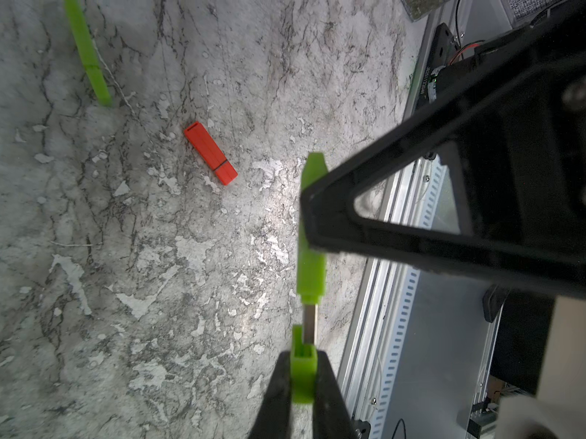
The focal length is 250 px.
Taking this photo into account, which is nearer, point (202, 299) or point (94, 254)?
point (94, 254)

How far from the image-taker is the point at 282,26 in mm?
258

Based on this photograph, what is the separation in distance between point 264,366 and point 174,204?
0.19 meters

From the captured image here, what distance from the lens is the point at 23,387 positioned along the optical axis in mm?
173

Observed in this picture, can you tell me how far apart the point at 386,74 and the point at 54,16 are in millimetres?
347

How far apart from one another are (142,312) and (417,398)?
1.631ft

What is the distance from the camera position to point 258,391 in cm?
27.2

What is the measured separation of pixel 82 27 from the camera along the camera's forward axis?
0.17 meters

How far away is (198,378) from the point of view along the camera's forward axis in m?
0.24

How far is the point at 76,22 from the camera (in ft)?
0.54

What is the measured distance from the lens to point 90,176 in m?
0.18

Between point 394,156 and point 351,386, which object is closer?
point 394,156

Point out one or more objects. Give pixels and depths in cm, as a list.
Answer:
- small green cap [303,376]: 7.8 cm
- red usb drive [205,146]: 21.9 cm

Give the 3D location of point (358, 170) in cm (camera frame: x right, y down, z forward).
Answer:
(1.9, -1.3, 7.0)

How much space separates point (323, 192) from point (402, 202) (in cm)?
35.4

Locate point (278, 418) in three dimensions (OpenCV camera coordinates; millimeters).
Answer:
(-4, 48, 62)

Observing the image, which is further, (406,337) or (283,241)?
(406,337)

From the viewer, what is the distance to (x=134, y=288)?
204mm
